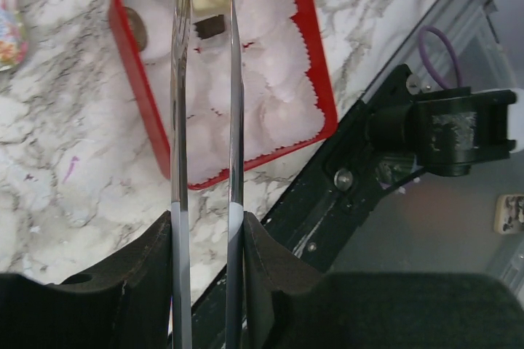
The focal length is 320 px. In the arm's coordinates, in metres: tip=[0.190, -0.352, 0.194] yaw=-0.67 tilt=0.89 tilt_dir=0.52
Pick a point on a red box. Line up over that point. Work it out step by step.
Red box: at (306, 17)
Spot straight below the gripper: (138, 186)
Offset right in the picture: about 0.158 m
Offset up in the picture: about 0.170 m
Picture right, in the arm's axes = (cos(yaw), sin(yaw)) = (cos(-0.67), sin(-0.67)) = (0.784, -0.621)
Picture up, in the arm's axes = (-sin(yaw), cos(yaw)) = (0.621, 0.784)
Move = offset right * picture right + offset up * picture up = 0.158 * (0.784, -0.621) + 0.170 * (0.621, 0.784) = (0.229, 0.035) m
Target = tip + move = (0.190, -0.352) + (0.229, 0.035) = (0.419, -0.317) m
Distance to move = sqrt(0.229^2 + 0.035^2) = 0.232 m
Already lined up (within 0.02 m)? 0.232 >= 0.02, so no
